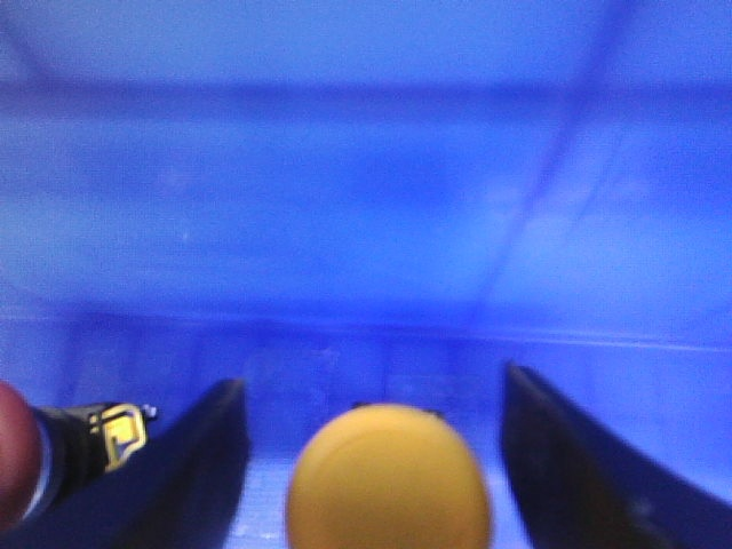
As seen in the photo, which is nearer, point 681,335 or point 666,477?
point 666,477

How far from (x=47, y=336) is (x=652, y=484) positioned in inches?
7.18

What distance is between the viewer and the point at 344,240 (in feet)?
0.368

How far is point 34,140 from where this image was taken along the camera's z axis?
0.085m

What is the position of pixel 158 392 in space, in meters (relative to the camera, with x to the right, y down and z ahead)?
(-0.067, 0.041, 0.179)

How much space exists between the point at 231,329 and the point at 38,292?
5.6 centimetres

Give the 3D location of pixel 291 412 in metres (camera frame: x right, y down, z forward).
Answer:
(-0.025, 0.047, 0.176)

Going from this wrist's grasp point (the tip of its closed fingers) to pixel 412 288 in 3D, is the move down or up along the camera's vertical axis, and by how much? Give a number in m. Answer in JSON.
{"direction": "up", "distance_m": 0.025}

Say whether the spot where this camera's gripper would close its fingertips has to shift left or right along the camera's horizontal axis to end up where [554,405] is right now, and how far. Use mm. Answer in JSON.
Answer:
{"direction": "right", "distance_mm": 31}

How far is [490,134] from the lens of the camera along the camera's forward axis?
77mm

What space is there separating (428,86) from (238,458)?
0.079m

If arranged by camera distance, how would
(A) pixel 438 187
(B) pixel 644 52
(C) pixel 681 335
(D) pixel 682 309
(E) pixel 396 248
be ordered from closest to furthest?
(B) pixel 644 52, (A) pixel 438 187, (E) pixel 396 248, (D) pixel 682 309, (C) pixel 681 335

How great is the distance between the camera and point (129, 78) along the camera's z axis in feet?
0.232

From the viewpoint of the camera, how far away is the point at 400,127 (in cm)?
7.7

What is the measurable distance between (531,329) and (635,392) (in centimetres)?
3.9

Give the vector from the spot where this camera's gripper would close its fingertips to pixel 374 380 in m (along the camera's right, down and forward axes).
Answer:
(0.001, 0.006, 0.060)

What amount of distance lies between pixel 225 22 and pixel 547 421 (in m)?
0.075

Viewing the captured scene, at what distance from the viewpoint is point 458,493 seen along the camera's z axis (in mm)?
102

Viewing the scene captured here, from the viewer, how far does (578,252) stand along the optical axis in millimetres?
113

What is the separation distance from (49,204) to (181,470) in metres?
0.057

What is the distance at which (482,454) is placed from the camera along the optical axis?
0.558 feet

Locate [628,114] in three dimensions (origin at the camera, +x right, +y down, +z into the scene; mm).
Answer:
(33, -19, 72)

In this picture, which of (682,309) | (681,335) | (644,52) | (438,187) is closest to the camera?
(644,52)

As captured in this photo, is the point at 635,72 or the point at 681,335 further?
the point at 681,335

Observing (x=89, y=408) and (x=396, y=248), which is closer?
(x=396, y=248)

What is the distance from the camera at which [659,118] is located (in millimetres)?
72

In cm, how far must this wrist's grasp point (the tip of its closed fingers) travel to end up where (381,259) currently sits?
3.3
